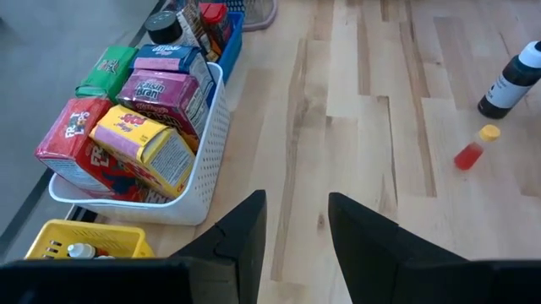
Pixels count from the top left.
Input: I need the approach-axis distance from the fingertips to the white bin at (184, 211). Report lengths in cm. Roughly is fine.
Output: 14 cm.
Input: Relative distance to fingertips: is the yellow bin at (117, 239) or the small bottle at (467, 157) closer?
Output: The yellow bin.
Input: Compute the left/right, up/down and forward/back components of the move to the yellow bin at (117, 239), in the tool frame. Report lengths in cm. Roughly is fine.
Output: Left 17 cm, down 12 cm and forward 14 cm.
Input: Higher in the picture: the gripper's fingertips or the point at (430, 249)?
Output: The gripper's fingertips.
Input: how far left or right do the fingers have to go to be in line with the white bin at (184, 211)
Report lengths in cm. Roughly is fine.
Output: Left 10 cm.
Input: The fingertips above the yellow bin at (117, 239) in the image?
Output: Yes.
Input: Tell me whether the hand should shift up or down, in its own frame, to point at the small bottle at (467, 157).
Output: Down.
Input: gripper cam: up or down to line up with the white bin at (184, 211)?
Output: Down.
